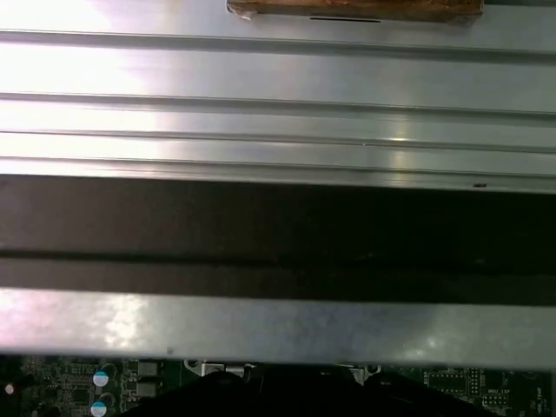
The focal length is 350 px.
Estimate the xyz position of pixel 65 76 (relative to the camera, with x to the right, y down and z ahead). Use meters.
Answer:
(-0.132, -0.085, 0.213)

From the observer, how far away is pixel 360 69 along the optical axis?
0.216 metres

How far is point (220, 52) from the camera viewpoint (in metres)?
0.215

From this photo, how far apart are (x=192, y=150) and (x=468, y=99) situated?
17.7cm

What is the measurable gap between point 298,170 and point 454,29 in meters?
0.135

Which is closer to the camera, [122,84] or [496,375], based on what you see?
[496,375]

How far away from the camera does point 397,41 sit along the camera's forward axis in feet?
0.711

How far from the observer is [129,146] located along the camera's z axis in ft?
0.704

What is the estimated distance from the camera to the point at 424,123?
216 millimetres

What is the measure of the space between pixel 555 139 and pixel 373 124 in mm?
118

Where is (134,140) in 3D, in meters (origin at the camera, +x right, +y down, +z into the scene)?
(-0.089, -0.045, 0.215)

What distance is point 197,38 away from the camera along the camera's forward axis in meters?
0.215

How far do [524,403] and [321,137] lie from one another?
7.22 inches

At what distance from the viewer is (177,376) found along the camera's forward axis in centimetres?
17.9

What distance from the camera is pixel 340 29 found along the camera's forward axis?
0.710ft

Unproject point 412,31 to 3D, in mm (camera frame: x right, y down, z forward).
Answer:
(86, -115, 217)

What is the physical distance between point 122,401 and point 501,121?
0.904 ft

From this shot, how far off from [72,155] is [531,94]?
0.291m

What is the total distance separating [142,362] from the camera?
177 millimetres

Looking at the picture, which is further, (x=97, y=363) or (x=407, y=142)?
(x=407, y=142)

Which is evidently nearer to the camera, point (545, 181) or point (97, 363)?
point (97, 363)
